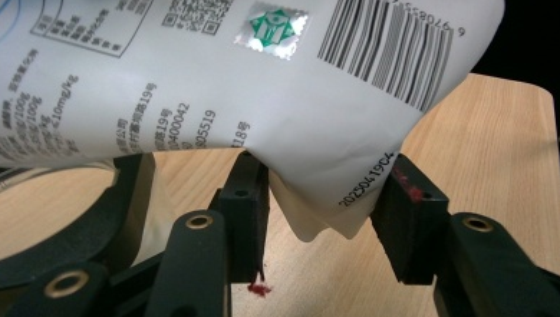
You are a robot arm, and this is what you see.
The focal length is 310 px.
Tell me the distance from the viewpoint to point (38, 131).
Answer:
77 mm.
How far back from the lens is point (362, 149)?
Answer:
70 mm.
Estimate the true distance between point (348, 165) and point (417, 251).
Answer:
24 mm.
Measure the straight-line distance from point (362, 149) to point (65, 75).
Answer:
73 mm.
Quick one: depth of point (348, 165)?
Answer:
72 mm.
